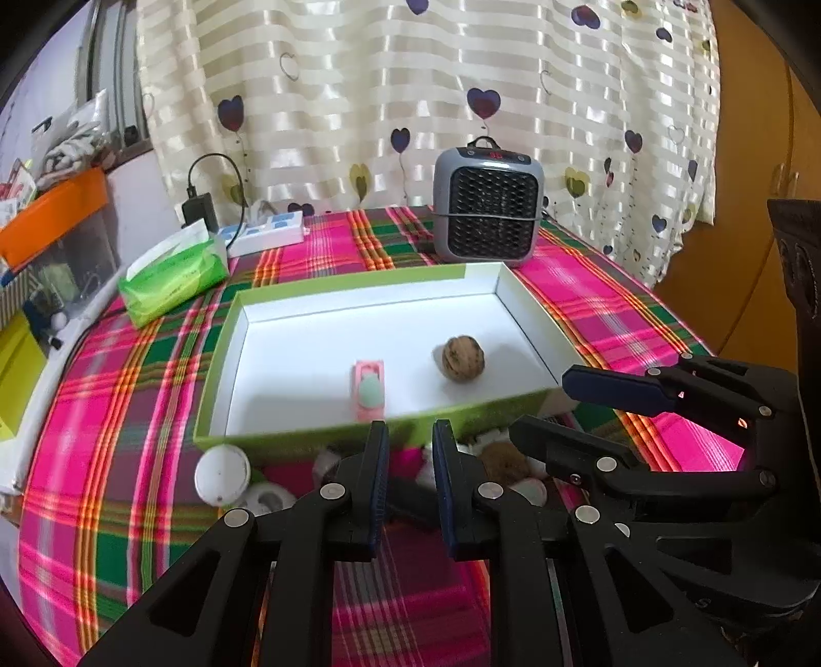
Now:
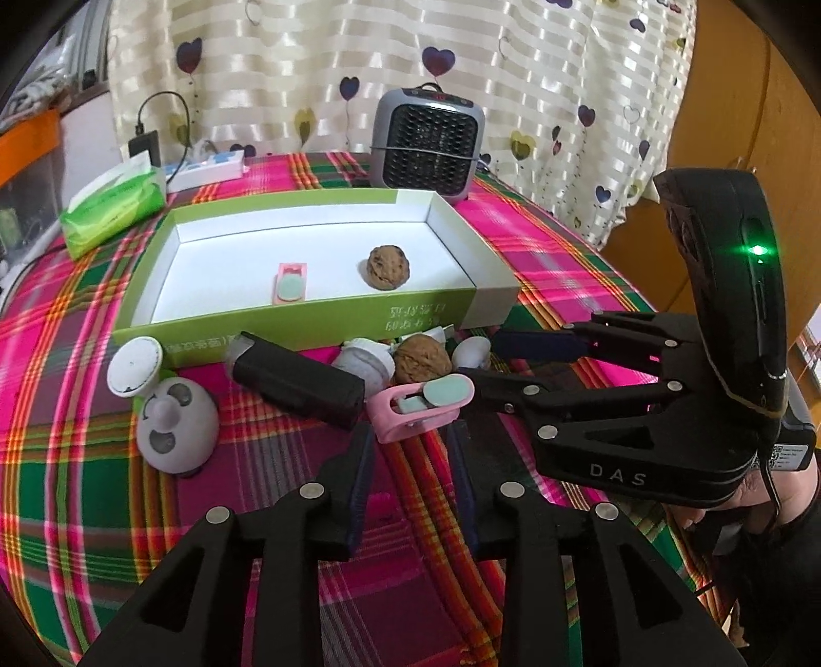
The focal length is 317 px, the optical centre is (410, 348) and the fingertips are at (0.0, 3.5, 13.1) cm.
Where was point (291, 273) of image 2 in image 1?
[368, 372]
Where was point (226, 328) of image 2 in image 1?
[311, 440]
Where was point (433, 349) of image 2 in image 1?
[510, 457]
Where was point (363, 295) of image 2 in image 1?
[443, 407]
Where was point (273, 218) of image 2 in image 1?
[341, 299]
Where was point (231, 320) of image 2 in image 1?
[316, 435]
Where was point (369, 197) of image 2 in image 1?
[437, 273]
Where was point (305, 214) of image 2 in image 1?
[374, 294]
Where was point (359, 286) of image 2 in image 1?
[436, 379]
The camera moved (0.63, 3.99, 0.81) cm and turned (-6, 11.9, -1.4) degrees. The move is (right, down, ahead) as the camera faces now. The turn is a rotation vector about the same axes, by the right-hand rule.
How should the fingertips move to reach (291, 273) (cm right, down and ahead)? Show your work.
In image 1: (368, 372)
Lens distortion: too large to triangulate
Depth by eye ≈ 17.6 cm
Right of the camera ≈ -7.1 cm
Down from the camera ≈ -4.5 cm
Offset = (right, down, depth) − fingertips = (-7.1, -4.5, 17.6) − (0.0, 3.5, 13.1) = (-7.1, -8.0, 4.5) cm
Would closing now pinch that exact spot? no
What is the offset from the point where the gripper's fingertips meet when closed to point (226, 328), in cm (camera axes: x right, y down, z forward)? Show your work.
In image 1: (311, 440)
Lens distortion: too large to triangulate
Depth by eye ≈ 13.3 cm
Right of the camera ≈ -8.8 cm
Down from the camera ≈ -1.0 cm
Offset = (right, down, depth) − fingertips = (-8.8, -1.0, 13.3) − (0.0, 3.5, 13.1) = (-8.8, -4.5, 0.2) cm
Would closing now pinch that exact spot? no
